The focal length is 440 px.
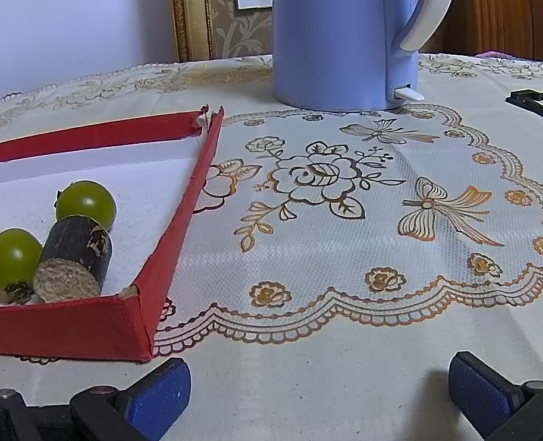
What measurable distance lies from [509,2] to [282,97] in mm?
792

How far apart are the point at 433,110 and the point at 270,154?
17.6 centimetres

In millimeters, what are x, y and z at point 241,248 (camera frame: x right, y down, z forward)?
(-15, 14, 223)

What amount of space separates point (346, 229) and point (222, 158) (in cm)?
12.5

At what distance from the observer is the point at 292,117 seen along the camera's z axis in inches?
15.07

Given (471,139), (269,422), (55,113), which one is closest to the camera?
(269,422)

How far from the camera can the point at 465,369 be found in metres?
0.11

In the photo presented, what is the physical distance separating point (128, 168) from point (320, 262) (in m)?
0.17

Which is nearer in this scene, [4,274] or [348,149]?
[4,274]

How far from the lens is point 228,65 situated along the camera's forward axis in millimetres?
585

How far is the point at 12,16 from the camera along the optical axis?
0.79m

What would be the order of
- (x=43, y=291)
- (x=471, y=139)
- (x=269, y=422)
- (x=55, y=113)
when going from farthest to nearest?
(x=55, y=113) > (x=471, y=139) > (x=43, y=291) > (x=269, y=422)

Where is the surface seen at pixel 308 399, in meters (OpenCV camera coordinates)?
(0.012, 0.061, 0.144)

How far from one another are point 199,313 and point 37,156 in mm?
220

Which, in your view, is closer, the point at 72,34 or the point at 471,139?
the point at 471,139

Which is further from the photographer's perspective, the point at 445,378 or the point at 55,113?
the point at 55,113

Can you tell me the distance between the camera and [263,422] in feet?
0.45

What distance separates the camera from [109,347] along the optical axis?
16.0 cm

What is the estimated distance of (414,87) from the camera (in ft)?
1.29

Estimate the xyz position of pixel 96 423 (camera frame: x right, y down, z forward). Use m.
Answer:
(-0.035, 0.038, 0.075)

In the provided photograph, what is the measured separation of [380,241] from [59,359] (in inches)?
6.36

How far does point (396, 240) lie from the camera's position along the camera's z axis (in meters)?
0.22

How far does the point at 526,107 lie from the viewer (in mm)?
396
